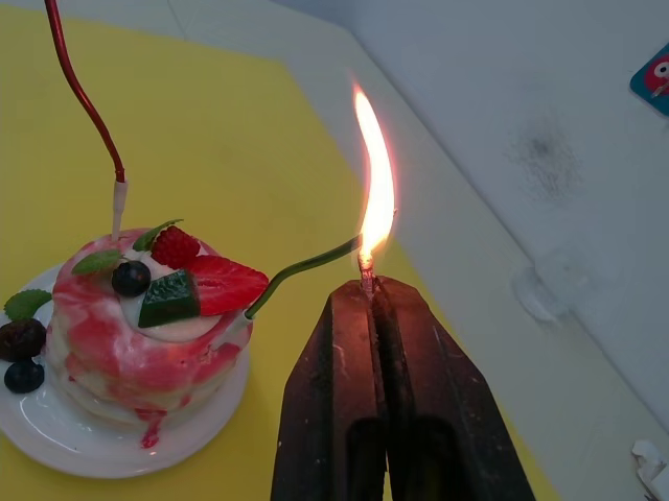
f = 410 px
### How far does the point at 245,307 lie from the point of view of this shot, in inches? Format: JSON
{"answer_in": 6.9}

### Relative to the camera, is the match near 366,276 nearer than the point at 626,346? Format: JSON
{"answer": true}

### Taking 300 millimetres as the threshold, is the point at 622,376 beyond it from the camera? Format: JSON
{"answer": true}

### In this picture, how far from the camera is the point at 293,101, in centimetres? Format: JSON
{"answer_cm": 49.9}

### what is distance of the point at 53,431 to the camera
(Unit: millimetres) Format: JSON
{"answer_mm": 168}

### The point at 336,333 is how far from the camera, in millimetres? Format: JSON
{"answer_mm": 71}

